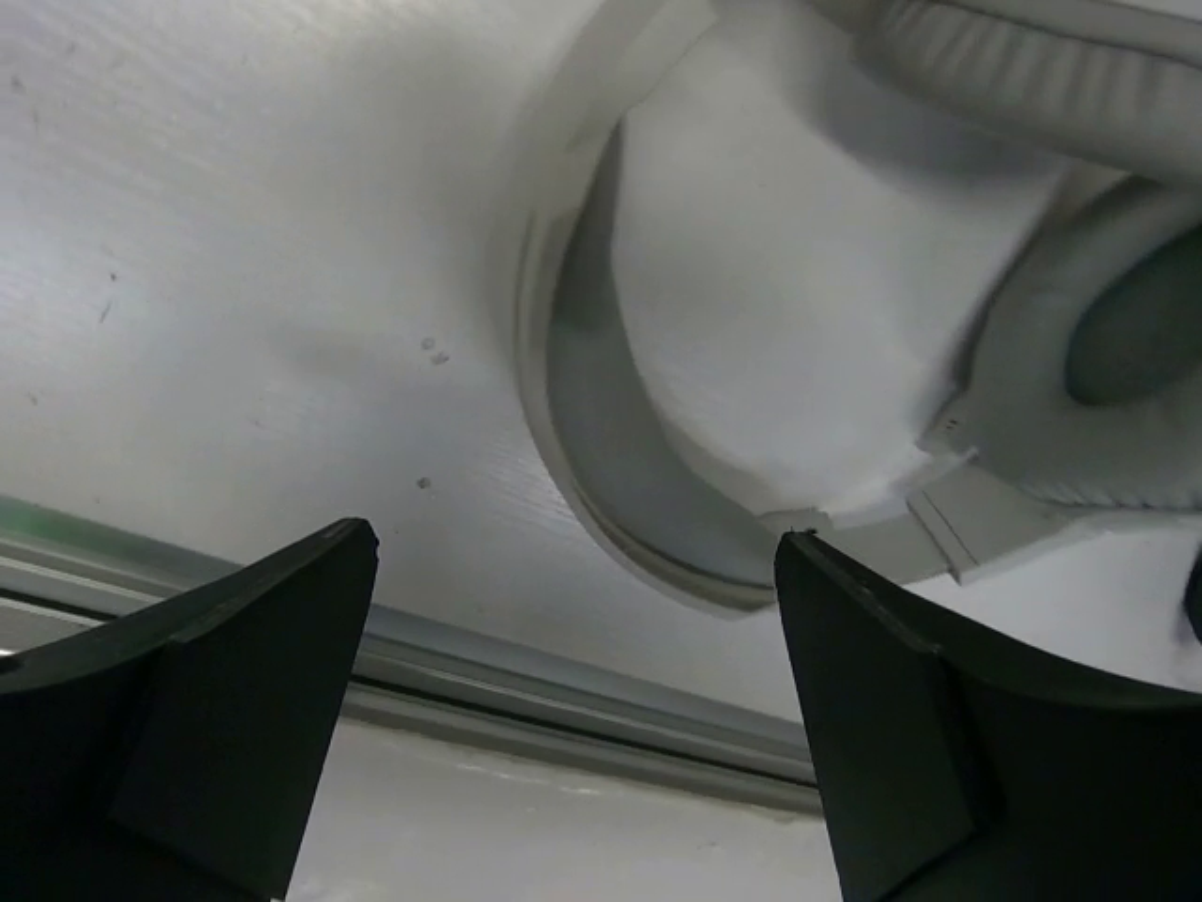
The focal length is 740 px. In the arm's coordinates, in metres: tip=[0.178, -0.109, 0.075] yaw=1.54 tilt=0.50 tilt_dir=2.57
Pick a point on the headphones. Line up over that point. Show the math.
Headphones: pixel (581, 431)
Where the gripper would land: (513, 405)
Offset right in the image: about 0.019 m
Offset up in the image: about -0.010 m
Image right, in the arm's axes = (cos(yaw), sin(yaw)) = (cos(1.54), sin(1.54)) = (0.031, 1.000)
Image up, in the arm's axes = (-sin(yaw), cos(yaw)) = (-1.000, 0.031)
Move = offset right * image right + offset up * image up = 0.019 * (0.031, 1.000) + (-0.010) * (-1.000, 0.031) = (0.011, 0.019) m
New position = tip + move = (0.178, -0.109) + (0.011, 0.019) = (0.189, -0.090) m
Length of the move = sqrt(0.011^2 + 0.019^2) = 0.022 m
Lined up before the move (within 0.02 m)? 0.022 >= 0.02, so no
